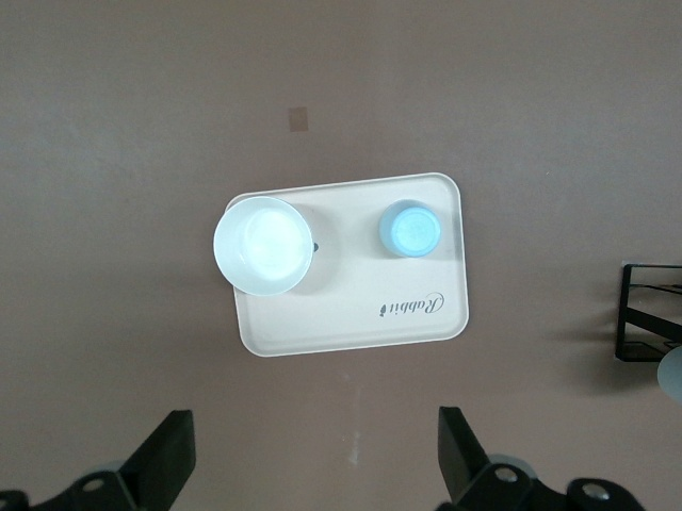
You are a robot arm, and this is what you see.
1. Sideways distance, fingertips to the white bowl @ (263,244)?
0.093 m left
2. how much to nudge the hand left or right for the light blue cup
0.080 m right
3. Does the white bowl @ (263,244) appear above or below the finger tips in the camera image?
Above
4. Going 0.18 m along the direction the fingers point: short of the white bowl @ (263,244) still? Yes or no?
Yes
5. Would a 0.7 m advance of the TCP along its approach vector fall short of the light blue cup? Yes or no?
No
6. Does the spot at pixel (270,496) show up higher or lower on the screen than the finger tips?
Lower
